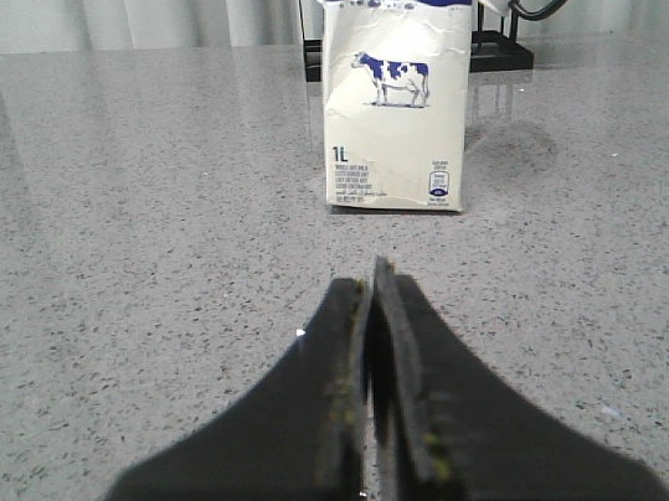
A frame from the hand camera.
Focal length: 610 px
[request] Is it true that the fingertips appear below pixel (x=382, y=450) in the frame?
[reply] No
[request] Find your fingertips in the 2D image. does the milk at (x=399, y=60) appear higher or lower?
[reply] Higher
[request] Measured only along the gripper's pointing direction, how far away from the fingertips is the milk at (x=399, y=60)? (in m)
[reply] 0.20 metres
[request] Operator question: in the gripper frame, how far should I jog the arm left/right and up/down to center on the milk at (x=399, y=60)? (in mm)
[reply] Right by 18 millimetres, then up by 22 millimetres
